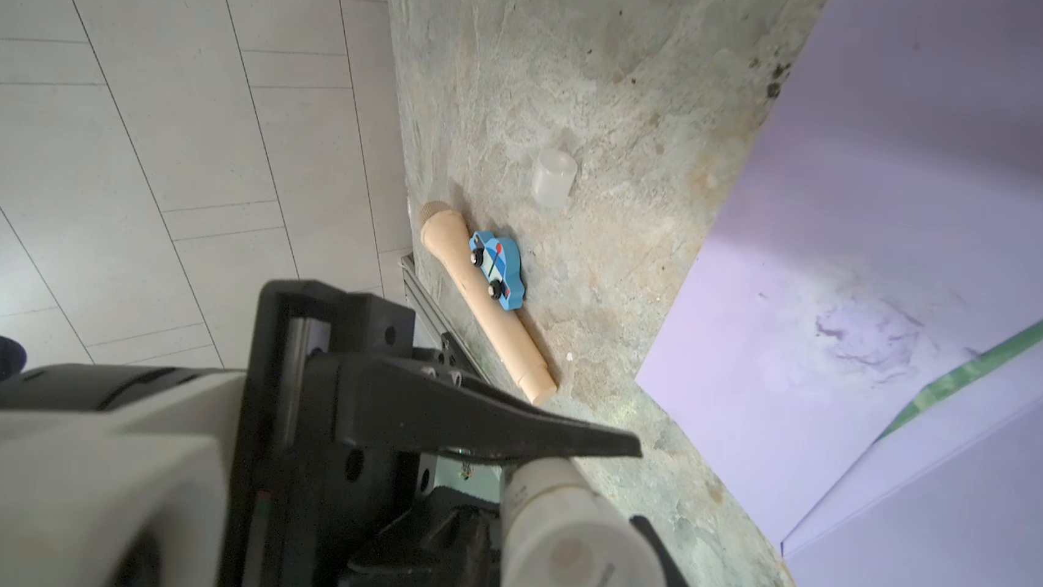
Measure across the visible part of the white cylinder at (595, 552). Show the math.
True size ≈ 2.6 cm
Opposite edges: (503, 552), (654, 552)
Size in the image = 654 - 503 = 151 px
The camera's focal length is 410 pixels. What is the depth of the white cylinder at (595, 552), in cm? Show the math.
Depth = focal length · true size / size in the image = 410 · 2.6 / 151 = 7.1 cm
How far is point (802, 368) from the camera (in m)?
0.168
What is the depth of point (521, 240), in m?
0.351
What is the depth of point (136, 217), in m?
0.520
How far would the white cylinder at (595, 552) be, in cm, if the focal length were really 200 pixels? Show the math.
Depth = focal length · true size / size in the image = 200 · 2.6 / 151 = 3.4 cm
